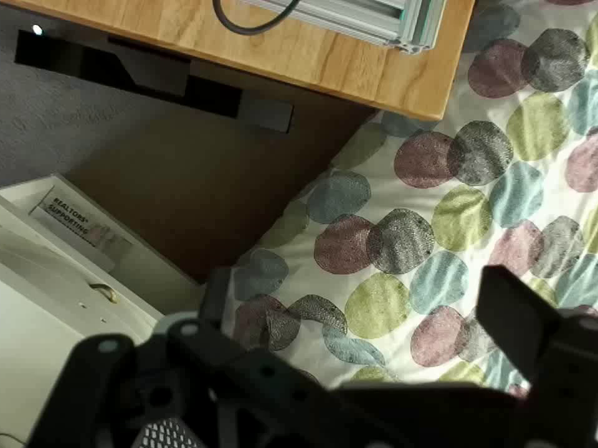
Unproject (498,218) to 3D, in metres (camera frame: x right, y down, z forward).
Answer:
(0.401, -0.012, 0.949)

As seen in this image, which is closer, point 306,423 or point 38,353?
point 306,423

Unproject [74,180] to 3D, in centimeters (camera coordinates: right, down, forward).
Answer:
(-58.4, -11.4, 115.6)

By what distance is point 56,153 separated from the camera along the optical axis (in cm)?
113.6

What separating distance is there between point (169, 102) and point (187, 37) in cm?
65.1

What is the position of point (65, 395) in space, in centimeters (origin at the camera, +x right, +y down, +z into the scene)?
(-4.7, 3.4, 8.9)

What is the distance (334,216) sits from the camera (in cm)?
99.9

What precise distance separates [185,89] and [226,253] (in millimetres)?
456

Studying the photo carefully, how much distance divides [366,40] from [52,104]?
2.861 feet

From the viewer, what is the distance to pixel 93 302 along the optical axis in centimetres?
64.0

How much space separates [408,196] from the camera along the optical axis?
3.131 feet

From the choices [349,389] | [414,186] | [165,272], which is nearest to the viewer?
[349,389]

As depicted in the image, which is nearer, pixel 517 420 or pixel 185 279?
pixel 517 420

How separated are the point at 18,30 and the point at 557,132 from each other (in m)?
1.233

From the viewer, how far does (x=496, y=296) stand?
0.152 m

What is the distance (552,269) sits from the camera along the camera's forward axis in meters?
1.000

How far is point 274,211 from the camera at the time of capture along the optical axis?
1.299 meters

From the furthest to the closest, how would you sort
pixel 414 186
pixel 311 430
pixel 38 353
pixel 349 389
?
pixel 414 186 → pixel 38 353 → pixel 349 389 → pixel 311 430

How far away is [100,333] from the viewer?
1.880 feet

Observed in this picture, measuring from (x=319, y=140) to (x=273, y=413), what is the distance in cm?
125.8

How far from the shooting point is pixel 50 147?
44.49 inches

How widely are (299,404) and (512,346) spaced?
87 mm

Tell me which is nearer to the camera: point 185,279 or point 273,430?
point 273,430
